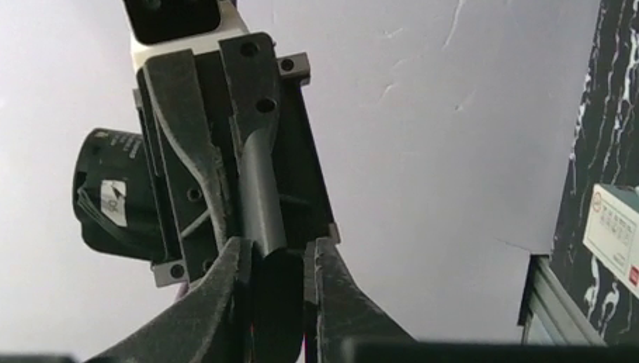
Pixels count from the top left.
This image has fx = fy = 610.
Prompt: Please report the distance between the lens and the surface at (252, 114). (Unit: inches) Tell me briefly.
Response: Along the camera's viewing axis, the surface at (252, 114) is 9.2 in out.

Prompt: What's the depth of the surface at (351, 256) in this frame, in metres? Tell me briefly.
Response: Relative to the camera, the surface at (351, 256) sits at a depth of 0.744 m.

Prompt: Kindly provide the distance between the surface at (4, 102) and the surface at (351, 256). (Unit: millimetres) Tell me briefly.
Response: distance from the surface at (4, 102) to the surface at (351, 256) is roughly 450 mm

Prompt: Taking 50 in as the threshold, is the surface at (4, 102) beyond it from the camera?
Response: No

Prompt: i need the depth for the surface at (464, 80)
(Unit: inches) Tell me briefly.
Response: Looking through the camera, the surface at (464, 80) is about 26.5 in away.

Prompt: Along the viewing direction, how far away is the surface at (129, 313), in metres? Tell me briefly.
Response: From the viewpoint of this photo, the surface at (129, 313) is 0.780 m away.

